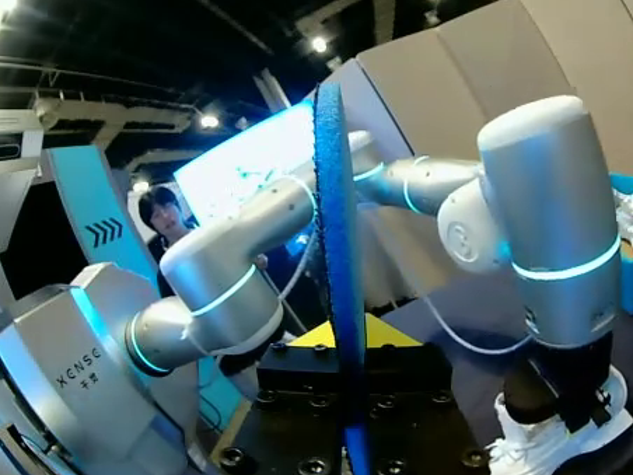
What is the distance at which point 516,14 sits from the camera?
1.340m

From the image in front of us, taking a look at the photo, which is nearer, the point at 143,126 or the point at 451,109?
the point at 451,109

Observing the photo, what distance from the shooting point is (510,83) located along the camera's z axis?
1547 millimetres

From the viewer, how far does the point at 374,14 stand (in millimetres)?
4116

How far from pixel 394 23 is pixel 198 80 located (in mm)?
3842

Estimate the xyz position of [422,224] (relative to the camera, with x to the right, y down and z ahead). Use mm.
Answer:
(714, -79, 1906)

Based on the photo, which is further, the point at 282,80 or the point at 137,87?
the point at 282,80

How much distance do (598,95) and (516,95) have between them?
715mm

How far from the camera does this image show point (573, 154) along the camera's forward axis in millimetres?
121

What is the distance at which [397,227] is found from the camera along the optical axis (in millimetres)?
2040

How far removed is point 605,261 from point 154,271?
2.800 meters

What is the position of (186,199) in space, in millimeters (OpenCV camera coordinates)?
(-835, -221, 1751)

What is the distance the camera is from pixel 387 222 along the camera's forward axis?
2064mm

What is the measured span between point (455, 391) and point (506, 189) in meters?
0.545

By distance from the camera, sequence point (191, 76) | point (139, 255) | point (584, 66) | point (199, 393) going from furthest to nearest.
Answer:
point (191, 76) → point (139, 255) → point (584, 66) → point (199, 393)

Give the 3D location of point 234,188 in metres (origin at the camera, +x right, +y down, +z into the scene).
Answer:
(-0.525, -0.300, 1.806)

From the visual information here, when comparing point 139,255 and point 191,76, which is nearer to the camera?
point 139,255

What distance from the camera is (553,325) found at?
0.535 ft

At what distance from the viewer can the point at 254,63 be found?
16.222 feet

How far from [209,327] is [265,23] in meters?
5.159

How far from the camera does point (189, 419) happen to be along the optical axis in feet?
1.596

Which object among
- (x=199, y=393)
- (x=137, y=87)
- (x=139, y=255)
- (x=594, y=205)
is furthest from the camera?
(x=137, y=87)

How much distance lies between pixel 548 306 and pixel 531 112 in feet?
0.456
